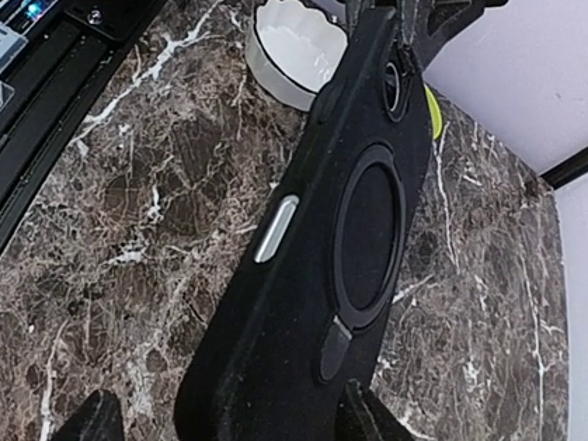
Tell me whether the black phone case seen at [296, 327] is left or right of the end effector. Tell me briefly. Confirmed: right.
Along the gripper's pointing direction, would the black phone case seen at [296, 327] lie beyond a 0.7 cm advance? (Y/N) Y
